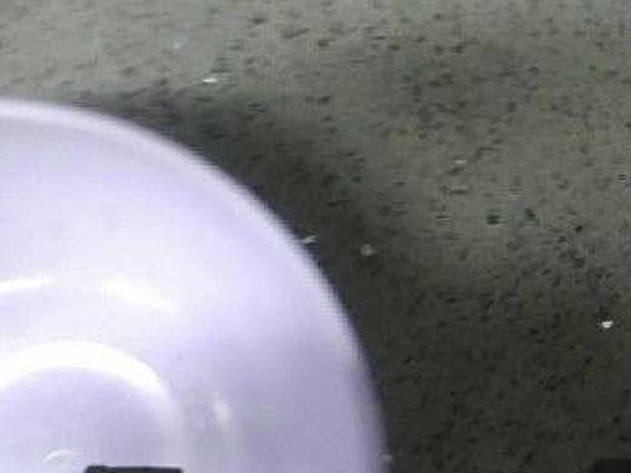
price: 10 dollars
Length of the straight line joining the lavender bowl seen at (50, 428) and the point at (562, 111), in inches? 5.5
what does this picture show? it shows part of a light purple round dish on a speckled grey surface.
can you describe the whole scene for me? a smooth, shiny round dish in a pale purple shade sits at the lower left, partly cut off by the edge of the photo. it's on a grey speckled surface with dark and light flecks, and it casts a soft shadow. small bits of something black show at the bottom edge.
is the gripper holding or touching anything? not that i can see
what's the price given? the price given is 10 dollars.
Depth estimate for the lavender bowl seen at (50, 428), please. Use inches. 7.7
